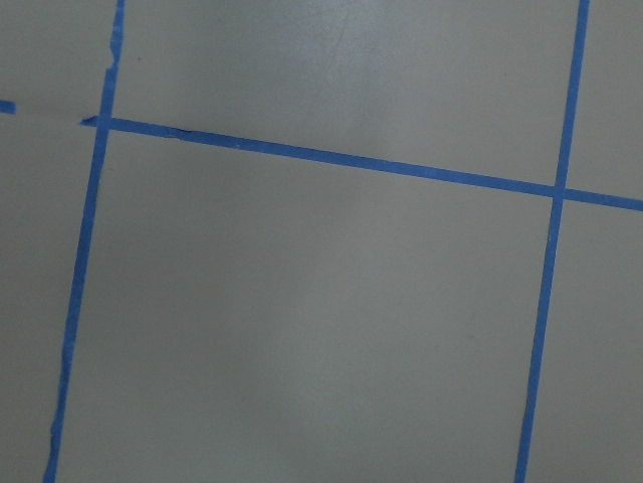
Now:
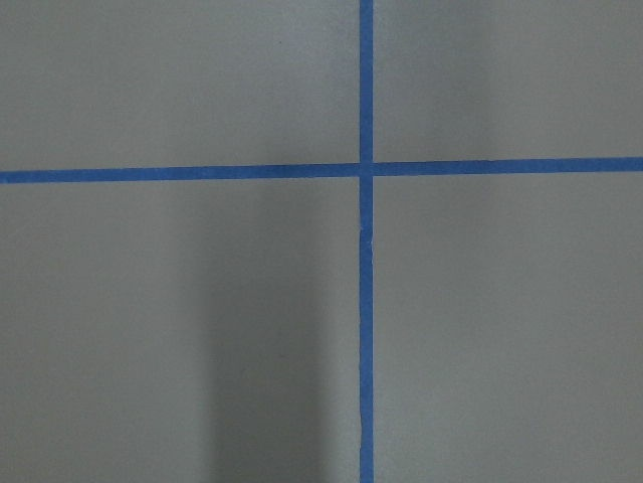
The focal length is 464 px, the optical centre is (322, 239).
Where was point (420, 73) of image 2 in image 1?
[609, 123]
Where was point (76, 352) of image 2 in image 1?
[289, 314]
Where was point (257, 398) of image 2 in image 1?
[445, 370]
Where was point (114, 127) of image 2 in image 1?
[353, 117]
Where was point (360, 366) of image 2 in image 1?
[531, 351]
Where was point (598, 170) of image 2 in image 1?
out of view
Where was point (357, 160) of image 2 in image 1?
[552, 183]
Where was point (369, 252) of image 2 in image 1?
[551, 259]
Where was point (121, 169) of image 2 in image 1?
[355, 156]
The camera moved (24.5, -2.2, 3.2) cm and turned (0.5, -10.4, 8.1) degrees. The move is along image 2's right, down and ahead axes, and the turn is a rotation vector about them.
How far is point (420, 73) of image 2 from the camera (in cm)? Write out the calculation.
Same point in image 1: (609, 123)
Lens distortion: small
Corrected for the turn = (609, 123) rotated by (-0.5, 10.4, -8.1) degrees = (717, 60)
Disparity in x = 717 - 420 = 297 px
Pixels from centre = 717 - 322 = 395 px
Depth = (focal length * move right - pixels from centre * move ahead) / disparity = (464 * 24.5 - 395 * 3.2) / 297 = (11368 - 1264) / 297 = 10104 / 297 = 34.0 cm
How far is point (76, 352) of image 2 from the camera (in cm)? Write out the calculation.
Same point in image 1: (289, 314)
Lens distortion: small
Corrected for the turn = (289, 314) rotated by (-0.5, 10.4, -8.1) degrees = (385, 317)
Disparity in x = 385 - 76 = 309 px
Pixels from centre = 385 - 322 = 63 px
Depth = (focal length * move right - pixels from centre * move ahead) / disparity = (464 * 24.5 - 63 * 3.2) / 309 = (11368 - 201.6) / 309 = 11166.4 / 309 = 36.1 cm
